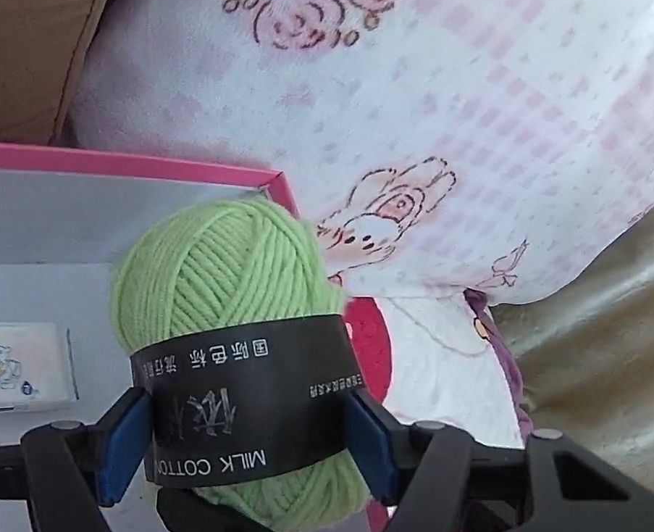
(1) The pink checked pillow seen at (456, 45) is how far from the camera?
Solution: 258 millimetres.
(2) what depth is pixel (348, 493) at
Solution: 141 millimetres.
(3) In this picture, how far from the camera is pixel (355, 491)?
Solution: 142 millimetres.
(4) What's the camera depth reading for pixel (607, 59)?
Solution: 314 millimetres.
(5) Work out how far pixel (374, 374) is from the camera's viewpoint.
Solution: 417 millimetres.
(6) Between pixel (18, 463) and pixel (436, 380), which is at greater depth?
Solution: Pixel (436, 380).
